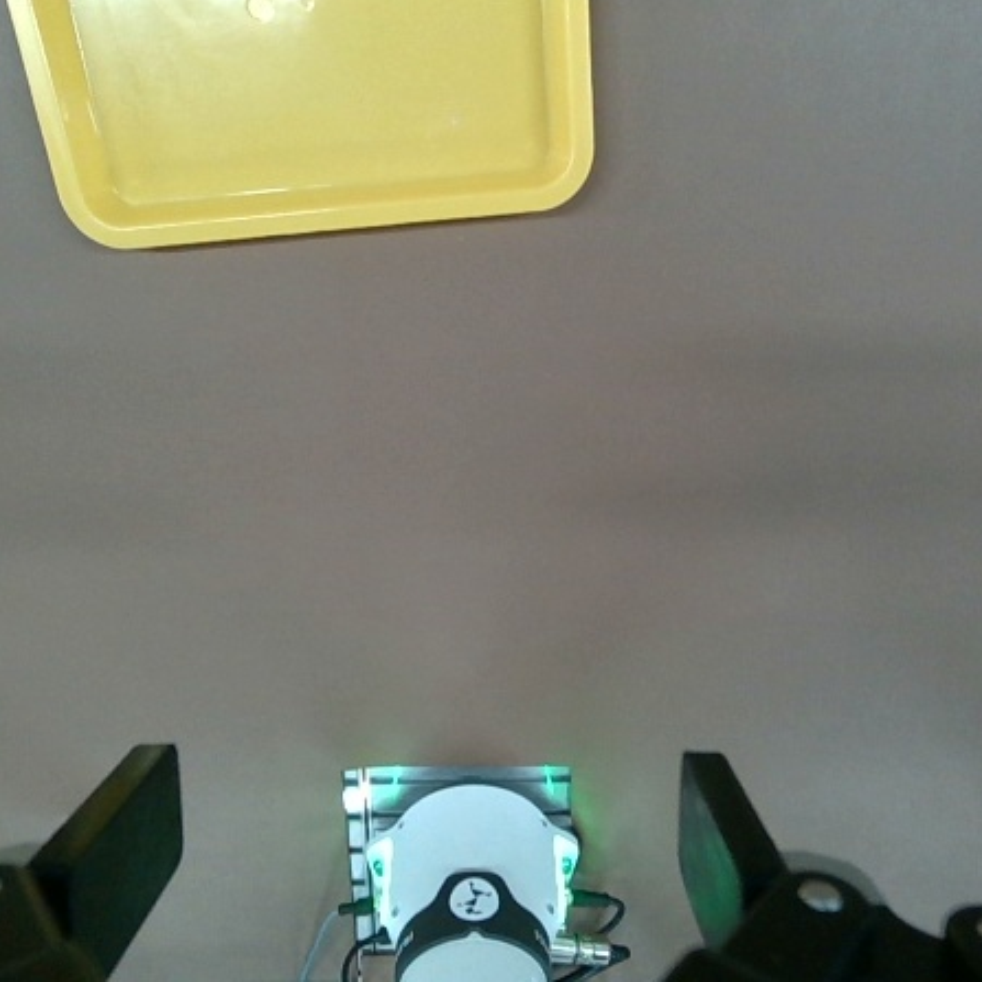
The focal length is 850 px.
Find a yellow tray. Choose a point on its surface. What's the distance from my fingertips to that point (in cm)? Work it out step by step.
Where the fingertips would meet: pixel (439, 767), depth ≈ 16.4 cm
Yellow tray: pixel (242, 82), depth ≈ 52.9 cm
Ahead = object depth − fingertip depth = 52.9 − 16.4 = 36.5 cm
Right of the fingertips ≈ -14.7 cm
Down from the fingertips ≈ -29.5 cm
Total distance = √(ahead² + right² + down²) = √(36.5² + (-14.7)² + (-29.5)²) = 49.2 cm
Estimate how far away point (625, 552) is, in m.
0.66
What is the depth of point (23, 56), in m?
0.51
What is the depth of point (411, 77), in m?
0.53
